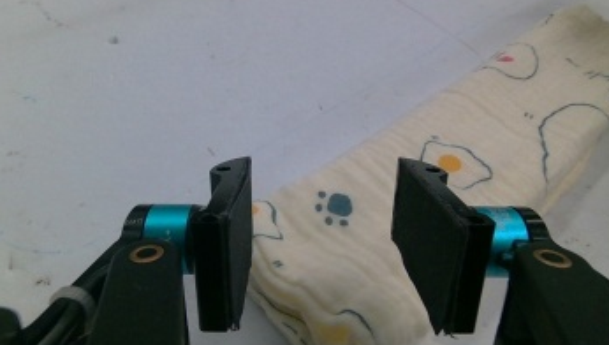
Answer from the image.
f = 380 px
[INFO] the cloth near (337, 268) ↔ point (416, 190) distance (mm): 48
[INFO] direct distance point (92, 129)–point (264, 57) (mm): 107
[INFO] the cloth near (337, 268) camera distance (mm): 125
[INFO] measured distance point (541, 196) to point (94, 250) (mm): 189
